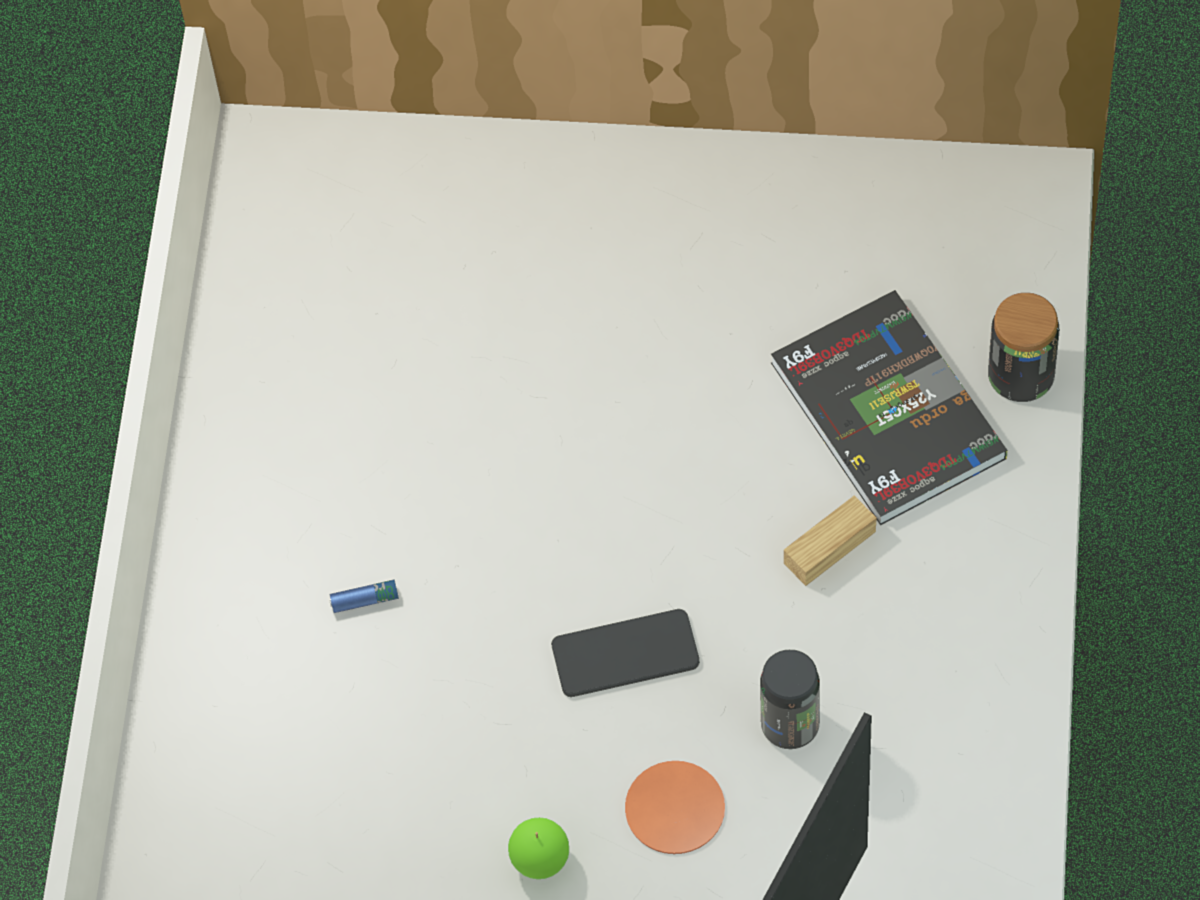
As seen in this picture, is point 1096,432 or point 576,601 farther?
point 1096,432

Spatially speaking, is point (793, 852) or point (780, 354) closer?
point (793, 852)

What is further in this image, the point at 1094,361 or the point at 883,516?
the point at 1094,361

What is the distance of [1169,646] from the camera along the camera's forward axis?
526.6 cm

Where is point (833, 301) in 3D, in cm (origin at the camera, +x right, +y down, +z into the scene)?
(25.1, -16.0, 452.7)

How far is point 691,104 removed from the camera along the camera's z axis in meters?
4.598

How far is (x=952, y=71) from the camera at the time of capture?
14.746 ft

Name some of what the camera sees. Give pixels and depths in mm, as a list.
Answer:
- book [888,407]: 4439 mm

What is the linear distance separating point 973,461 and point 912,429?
74mm

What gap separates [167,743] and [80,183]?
1522mm

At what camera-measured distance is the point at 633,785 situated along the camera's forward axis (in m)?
4.264

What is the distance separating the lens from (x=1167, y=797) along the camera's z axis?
203.50 inches

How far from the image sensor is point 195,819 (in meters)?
4.272

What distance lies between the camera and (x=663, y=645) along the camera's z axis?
14.214 feet

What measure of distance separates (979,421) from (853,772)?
0.666 metres

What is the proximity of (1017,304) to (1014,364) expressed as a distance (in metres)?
0.063

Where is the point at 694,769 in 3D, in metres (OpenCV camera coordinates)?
(0.096, 0.324, 4.270)

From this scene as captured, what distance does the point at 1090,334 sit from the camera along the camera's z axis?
5.483m
